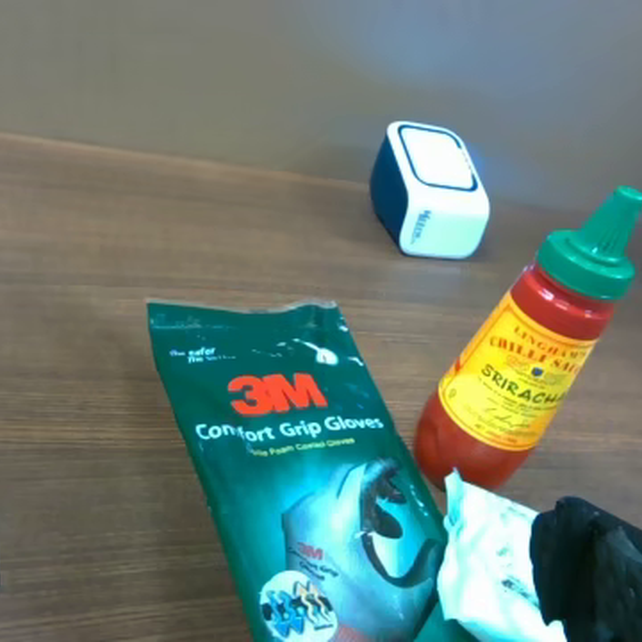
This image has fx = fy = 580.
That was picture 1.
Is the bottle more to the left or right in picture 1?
Right.
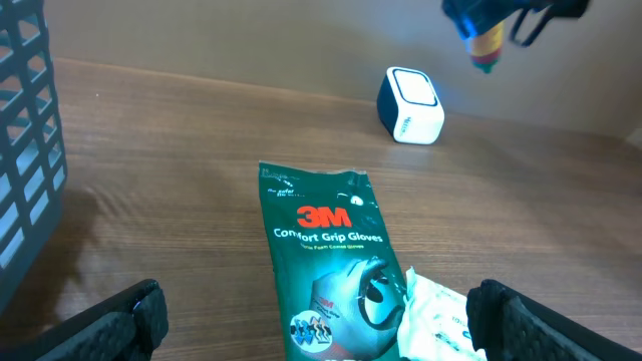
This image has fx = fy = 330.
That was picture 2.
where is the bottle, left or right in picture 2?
Right.
